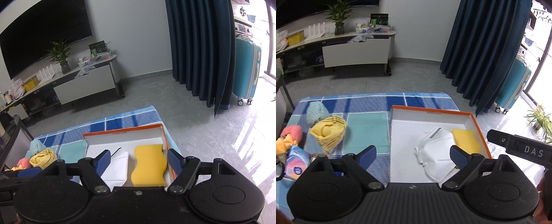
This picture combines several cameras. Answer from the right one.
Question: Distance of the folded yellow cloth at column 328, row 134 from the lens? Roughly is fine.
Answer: 0.23 m.

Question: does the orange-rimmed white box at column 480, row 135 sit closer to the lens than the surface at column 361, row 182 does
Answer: No.

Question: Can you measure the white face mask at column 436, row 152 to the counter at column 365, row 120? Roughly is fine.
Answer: 0.21 m.

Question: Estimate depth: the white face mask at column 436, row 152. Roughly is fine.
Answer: 0.26 m.

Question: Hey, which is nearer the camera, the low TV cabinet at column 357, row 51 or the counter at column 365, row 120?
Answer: The counter.

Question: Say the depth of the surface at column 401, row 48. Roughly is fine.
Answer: 1.47 m.

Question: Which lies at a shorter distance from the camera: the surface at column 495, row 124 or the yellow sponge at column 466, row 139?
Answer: The yellow sponge at column 466, row 139.

